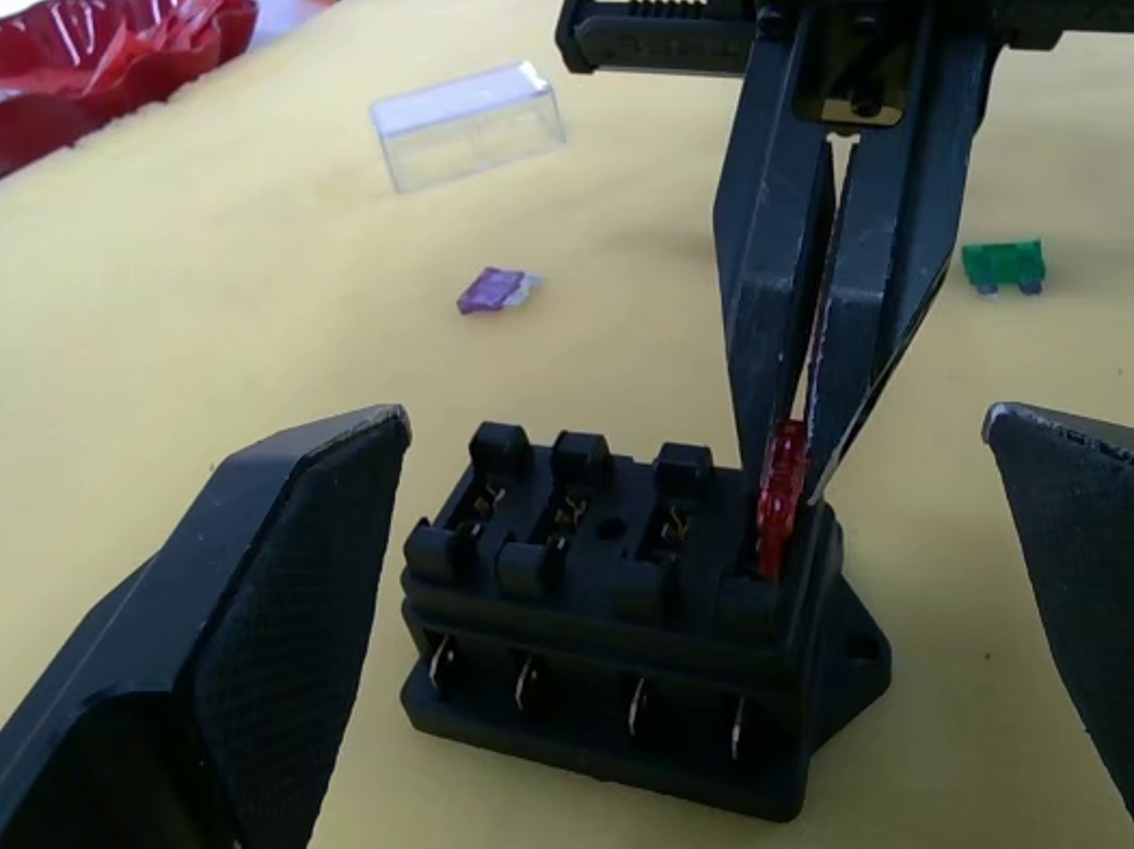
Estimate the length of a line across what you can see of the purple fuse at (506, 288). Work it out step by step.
Actual size ~ 2.1 cm
Edges: (463, 292), (537, 286)
Size in pixels = sqrt((537 - 463)**2 + (292 - 286)**2) = 74 px
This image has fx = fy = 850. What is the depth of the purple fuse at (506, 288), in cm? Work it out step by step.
Distance = focal length * actual size / size in pixels = 850 * 2.1 / 74 = 24.1 cm
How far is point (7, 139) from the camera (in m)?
0.413
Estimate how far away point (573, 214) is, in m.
0.276
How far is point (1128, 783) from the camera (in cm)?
7.2
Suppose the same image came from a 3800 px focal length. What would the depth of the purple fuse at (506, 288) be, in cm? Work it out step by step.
Distance = focal length * actual size / size in pixels = 3800 * 2.1 / 74 = 107.8 cm
